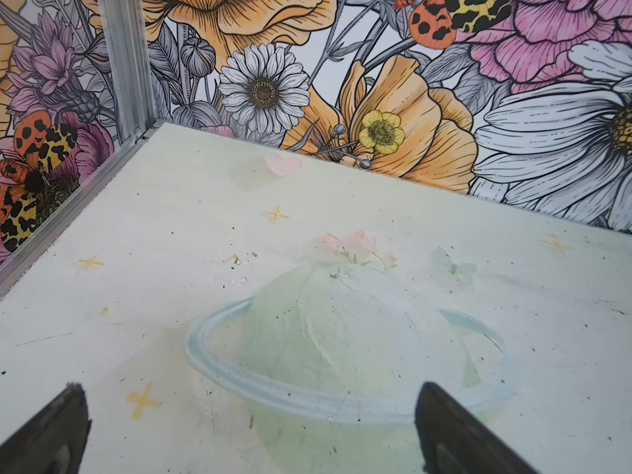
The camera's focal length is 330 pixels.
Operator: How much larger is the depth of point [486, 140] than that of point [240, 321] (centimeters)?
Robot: Roughly 17.2 cm
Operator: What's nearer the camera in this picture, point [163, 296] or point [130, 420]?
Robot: Point [130, 420]
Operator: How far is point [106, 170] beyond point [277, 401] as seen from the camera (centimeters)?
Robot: Roughly 17.2 cm
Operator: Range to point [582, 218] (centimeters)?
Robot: Roughly 51.9 cm
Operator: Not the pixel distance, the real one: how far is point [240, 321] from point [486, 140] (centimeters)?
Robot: Roughly 37.1 cm
